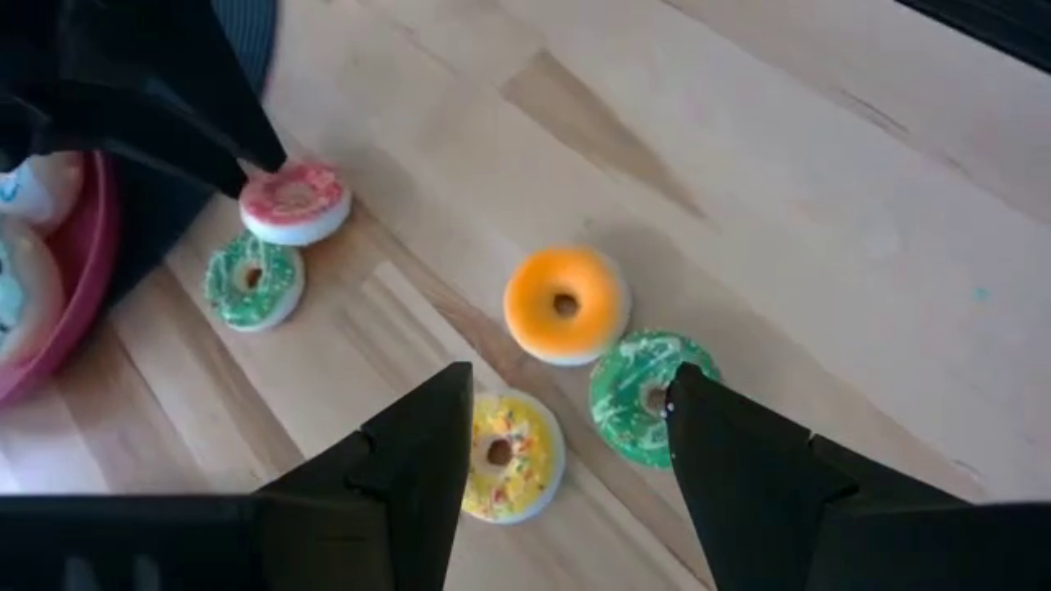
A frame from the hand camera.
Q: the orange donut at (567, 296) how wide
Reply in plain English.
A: I'd estimate 4.9 centimeters.
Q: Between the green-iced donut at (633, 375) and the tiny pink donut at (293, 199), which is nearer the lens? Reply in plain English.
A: Should be the green-iced donut.
